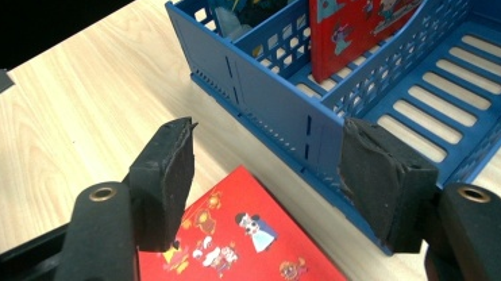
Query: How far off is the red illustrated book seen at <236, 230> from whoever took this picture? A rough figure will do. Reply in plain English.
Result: The distance from the camera to the red illustrated book seen at <236, 230> is 203 mm.
